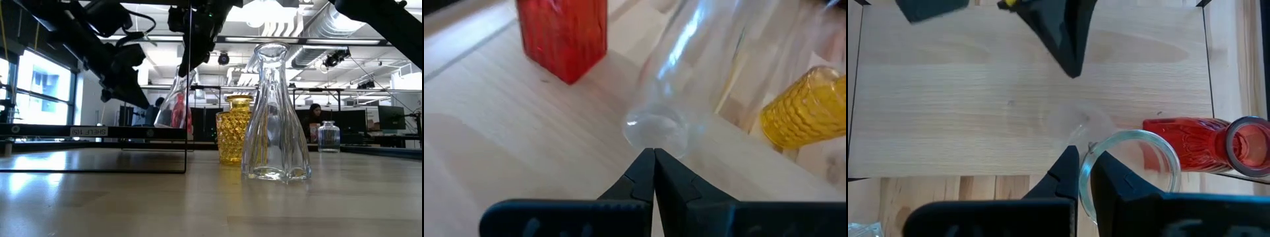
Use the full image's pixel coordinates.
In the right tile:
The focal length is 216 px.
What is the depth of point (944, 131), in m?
0.234
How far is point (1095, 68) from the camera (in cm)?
24.8
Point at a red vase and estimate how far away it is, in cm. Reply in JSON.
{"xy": [1201, 146], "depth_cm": 16.3}
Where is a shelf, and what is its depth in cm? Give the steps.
Location: (967, 106)
Edge pixels: (856, 88), (1208, 88)
Apparent size = 1208 − 856 = 352 px
Physical size ≈ 40.0 cm
Depth = focal length × physical size / apparent size = 216 × 40.0 / 352 = 24.5 cm
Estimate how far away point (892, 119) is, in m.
0.233
